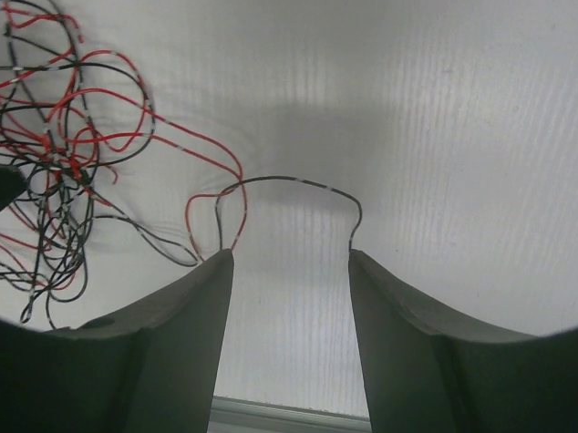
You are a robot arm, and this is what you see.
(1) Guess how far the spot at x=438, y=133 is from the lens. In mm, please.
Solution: 179 mm.
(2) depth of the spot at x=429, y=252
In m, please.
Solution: 0.202 m.
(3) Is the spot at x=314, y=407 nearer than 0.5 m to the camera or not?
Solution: Yes.
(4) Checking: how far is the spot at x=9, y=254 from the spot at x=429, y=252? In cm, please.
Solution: 27.2 cm.
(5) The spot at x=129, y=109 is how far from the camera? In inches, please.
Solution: 7.7 in.
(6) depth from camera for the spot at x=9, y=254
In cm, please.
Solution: 24.2 cm.
